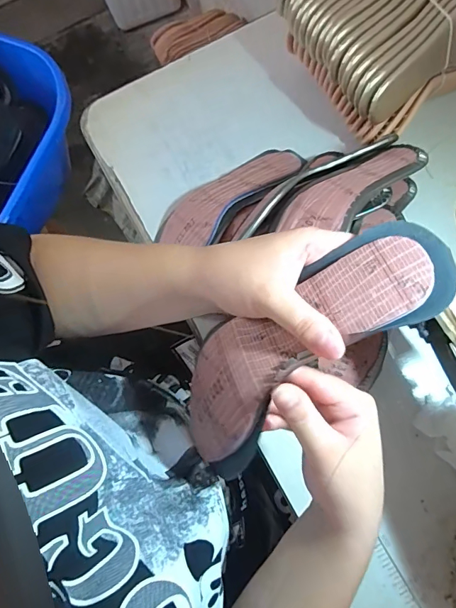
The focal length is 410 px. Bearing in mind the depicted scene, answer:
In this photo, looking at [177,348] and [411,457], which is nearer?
[411,457]

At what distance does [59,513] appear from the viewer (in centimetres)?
23.9

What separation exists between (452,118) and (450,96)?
35 millimetres

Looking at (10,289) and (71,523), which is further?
(10,289)

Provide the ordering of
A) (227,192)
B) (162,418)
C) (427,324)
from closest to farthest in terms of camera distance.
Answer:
(427,324) < (162,418) < (227,192)

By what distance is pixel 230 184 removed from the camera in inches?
20.08

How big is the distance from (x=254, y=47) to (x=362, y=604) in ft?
2.346

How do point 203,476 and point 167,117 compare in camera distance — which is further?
point 167,117

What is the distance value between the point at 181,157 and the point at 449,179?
35.2cm

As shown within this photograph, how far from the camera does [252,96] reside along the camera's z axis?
0.593m

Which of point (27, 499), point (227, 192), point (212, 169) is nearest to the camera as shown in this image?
point (27, 499)

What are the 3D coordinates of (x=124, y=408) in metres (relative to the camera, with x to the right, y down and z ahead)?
(-0.091, 0.099, 0.385)

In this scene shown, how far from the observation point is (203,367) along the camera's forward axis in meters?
0.320

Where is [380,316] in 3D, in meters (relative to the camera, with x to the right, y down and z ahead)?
(0.096, 0.009, 0.240)

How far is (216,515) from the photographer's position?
30.5cm

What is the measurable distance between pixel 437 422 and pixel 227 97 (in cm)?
51.4

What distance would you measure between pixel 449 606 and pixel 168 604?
1.047 feet

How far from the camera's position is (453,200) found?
0.485 meters

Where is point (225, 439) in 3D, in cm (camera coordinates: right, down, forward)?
(0.1, 10.1, 29.4)

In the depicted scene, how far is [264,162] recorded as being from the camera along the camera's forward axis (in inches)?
20.87

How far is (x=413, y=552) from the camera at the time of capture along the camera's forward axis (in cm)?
38.6

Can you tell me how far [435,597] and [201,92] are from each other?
69.3 cm

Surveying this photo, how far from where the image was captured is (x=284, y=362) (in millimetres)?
266
